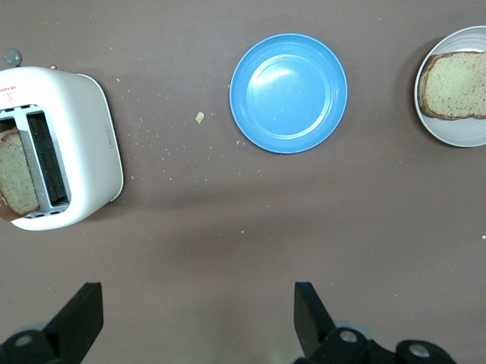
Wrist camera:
Question: After a pan to centre the toaster that goes twice as far as needed, on which side of centre does the toaster end up, left or right?
[A] left
[B] right
Answer: B

Question: Would swinging the camera left bring the toaster closer to the middle of the image?
[A] no
[B] yes
Answer: B

